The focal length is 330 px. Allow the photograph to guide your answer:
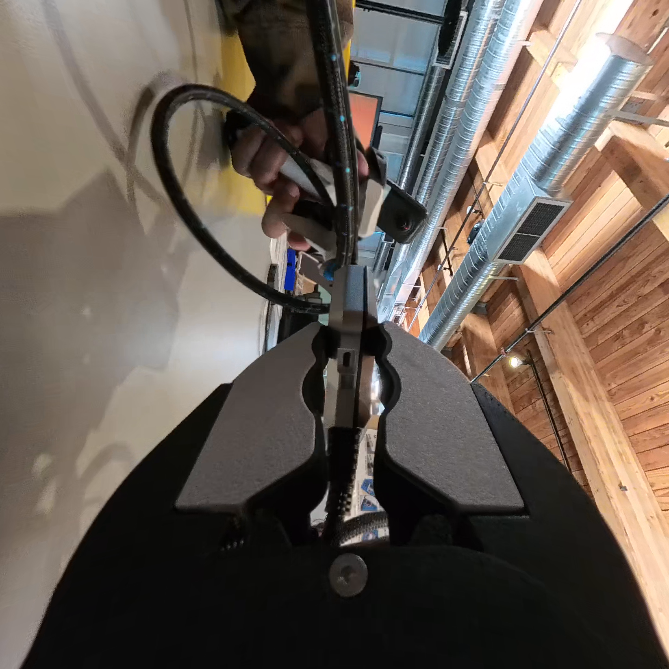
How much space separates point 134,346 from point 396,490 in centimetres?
14.4

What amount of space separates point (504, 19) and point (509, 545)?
17.236 feet

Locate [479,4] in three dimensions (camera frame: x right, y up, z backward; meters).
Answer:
(1.755, 3.909, -3.963)

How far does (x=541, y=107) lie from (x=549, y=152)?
187.3cm

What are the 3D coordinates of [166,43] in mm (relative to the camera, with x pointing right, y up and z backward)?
(-83, 145, -177)

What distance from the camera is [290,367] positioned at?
0.334ft

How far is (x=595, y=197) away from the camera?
2854mm

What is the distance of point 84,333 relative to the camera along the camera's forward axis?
0.413 ft

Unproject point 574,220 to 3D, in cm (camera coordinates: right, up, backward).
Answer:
(234.7, 110.3, -307.7)

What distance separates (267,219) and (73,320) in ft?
0.58

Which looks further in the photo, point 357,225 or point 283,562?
point 357,225

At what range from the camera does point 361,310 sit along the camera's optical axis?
11.9cm

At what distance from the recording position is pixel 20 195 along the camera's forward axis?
0.10m

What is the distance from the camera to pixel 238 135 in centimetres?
26.4

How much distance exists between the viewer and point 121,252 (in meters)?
0.15

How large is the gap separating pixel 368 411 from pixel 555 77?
14.869ft

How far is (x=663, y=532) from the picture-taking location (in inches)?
78.48

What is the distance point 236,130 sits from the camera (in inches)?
10.58
